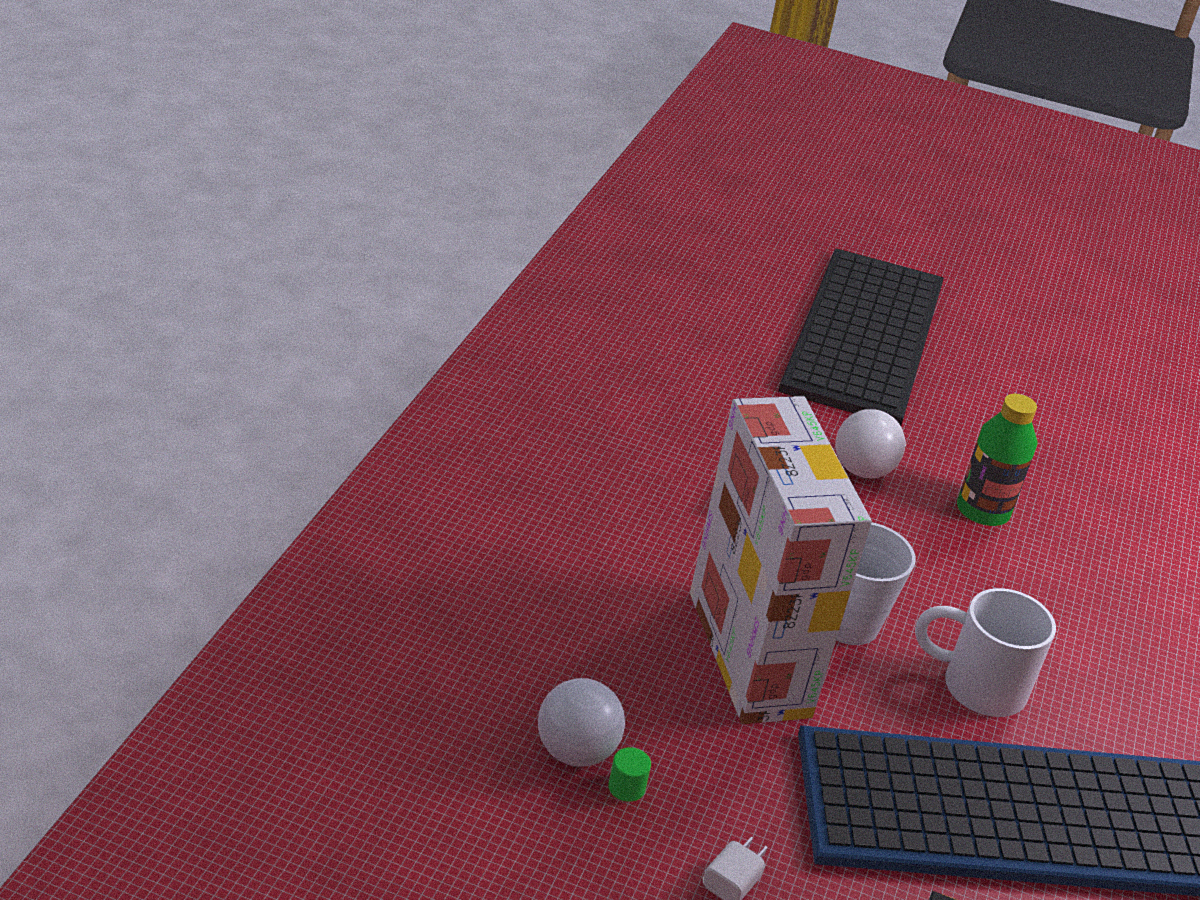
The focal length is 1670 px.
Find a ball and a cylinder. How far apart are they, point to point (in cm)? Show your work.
Ball: pixel (581, 722), depth ≈ 124.8 cm
Cylinder: pixel (629, 774), depth ≈ 125.0 cm
Difference across the image ≈ 5.3 cm
Depth difference = 125.0 − 124.8 = 0.2 cm
Distance = √(difference across the image² + depth difference²) = √(5.3² + 0.2²) = 5.3 cm
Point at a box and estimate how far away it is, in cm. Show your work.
Position in the image: (777, 558)
Opposite edges: (744, 723), (812, 412)
Size in pixels = √((812 − 744)² + (723 − 412)²) = 318 px
Physical size ≈ 25.5 cm
Distance = focal length × physical size / size in pixels = 1670 × 25.5 / 318 = 133.9 cm
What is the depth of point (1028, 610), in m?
1.399
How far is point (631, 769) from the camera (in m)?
1.254
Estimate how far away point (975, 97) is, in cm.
236.6
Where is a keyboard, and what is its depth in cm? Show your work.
Position in the image: (863, 336)
Opposite edges: (806, 318), (922, 352)
Size in pixels = √((922 − 806)² + (352 − 318)²) = 121 px
Physical size ≈ 13.0 cm
Distance = focal length × physical size / size in pixels = 1670 × 13.0 / 121 = 179.4 cm
